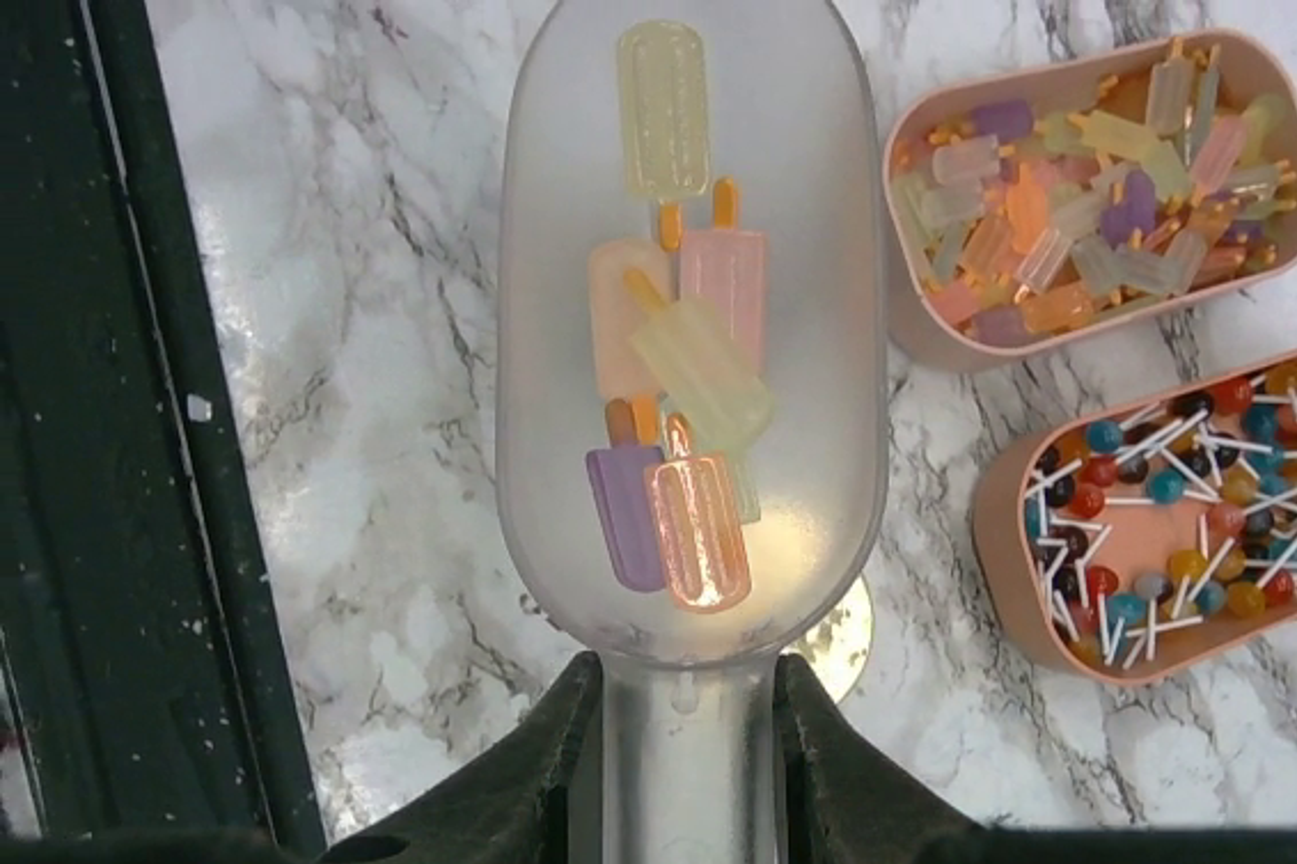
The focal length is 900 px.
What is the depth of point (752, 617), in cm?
13.3
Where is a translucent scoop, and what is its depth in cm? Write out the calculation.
Location: (816, 448)
Edge pixels: (512, 550), (867, 550)
Apparent size = 867 - 512 = 355 px
Actual size ≈ 5.3 cm
Distance from the camera = focal length × actual size / apparent size = 900 × 5.3 / 355 = 13.4 cm
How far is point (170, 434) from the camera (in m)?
0.301
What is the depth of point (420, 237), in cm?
32.0
